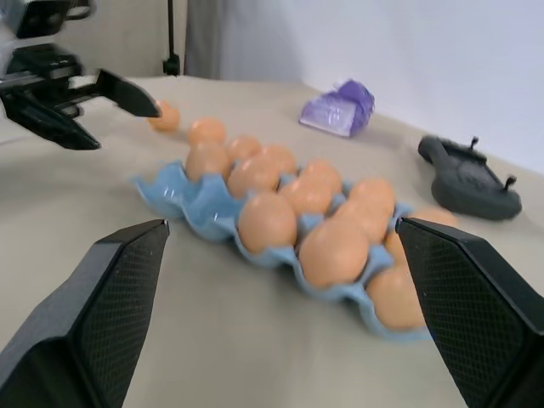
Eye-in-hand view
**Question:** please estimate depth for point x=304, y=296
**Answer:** 9.0 inches.

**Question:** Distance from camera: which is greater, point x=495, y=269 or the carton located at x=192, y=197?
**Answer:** The carton located at x=192, y=197.

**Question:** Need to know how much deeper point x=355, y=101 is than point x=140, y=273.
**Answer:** 19.7 inches.

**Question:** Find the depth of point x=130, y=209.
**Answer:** 11.1 inches.

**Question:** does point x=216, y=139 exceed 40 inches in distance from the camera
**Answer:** Nope.

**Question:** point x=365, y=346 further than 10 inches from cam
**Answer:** Nope.

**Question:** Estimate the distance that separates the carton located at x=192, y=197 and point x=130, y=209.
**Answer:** 2.2 inches.

